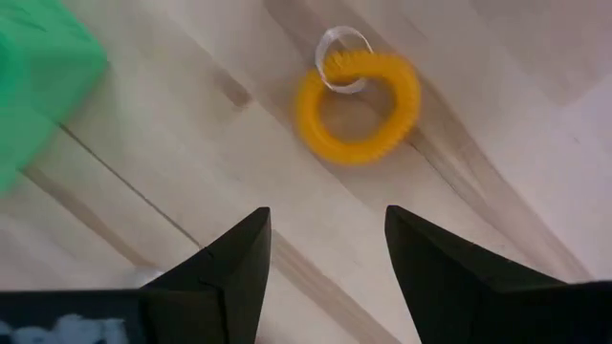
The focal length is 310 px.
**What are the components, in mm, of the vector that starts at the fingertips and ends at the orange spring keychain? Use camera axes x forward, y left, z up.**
(17, -7, 60)

